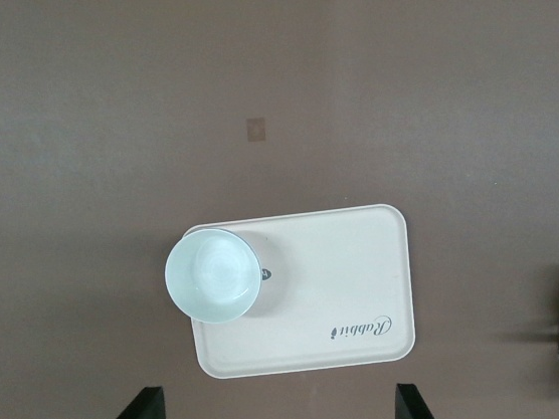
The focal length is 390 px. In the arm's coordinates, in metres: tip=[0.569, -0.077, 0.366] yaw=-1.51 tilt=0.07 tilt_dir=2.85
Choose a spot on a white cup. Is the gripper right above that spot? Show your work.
White cup: at (215, 273)
Spot straight below the gripper: (306, 248)
Offset right in the picture ~ -0.121 m
Offset up in the picture ~ -0.030 m
Picture right, in the arm's axes = (cos(yaw), sin(yaw)) = (cos(-1.51), sin(-1.51)) = (0.061, -0.998)
Picture up, in the arm's axes = (-sin(yaw), cos(yaw)) = (0.998, 0.061)
Move = offset right * picture right + offset up * picture up = -0.121 * (0.061, -0.998) + (-0.030) * (0.998, 0.061) = (-0.037, 0.119) m
Goal = tip + move = (0.569, -0.077) + (-0.037, 0.119) = (0.532, 0.042) m
Length of the move = sqrt((-0.037)**2 + 0.119**2) = 0.125 m
Lined up (within 0.02 m)? 0.125 >= 0.02, so no
